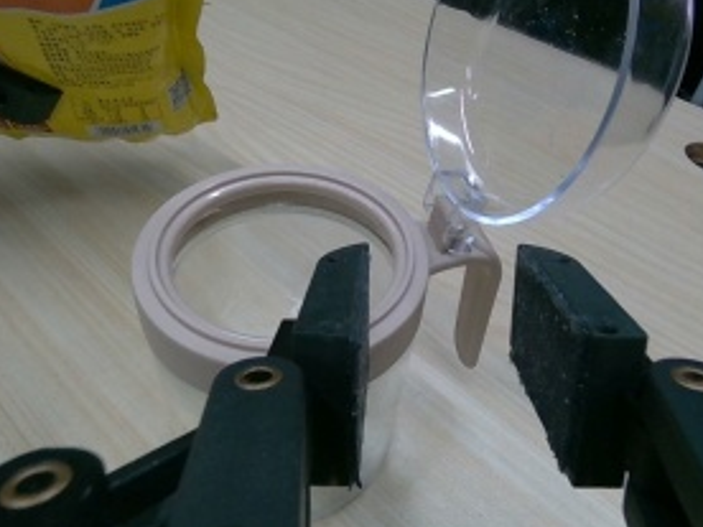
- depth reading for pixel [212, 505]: 5 centimetres.
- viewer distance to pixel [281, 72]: 43 centimetres.
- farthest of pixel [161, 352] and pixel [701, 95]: Pixel [701, 95].
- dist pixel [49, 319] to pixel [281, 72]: 26 centimetres.
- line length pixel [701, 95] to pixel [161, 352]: 184 centimetres.
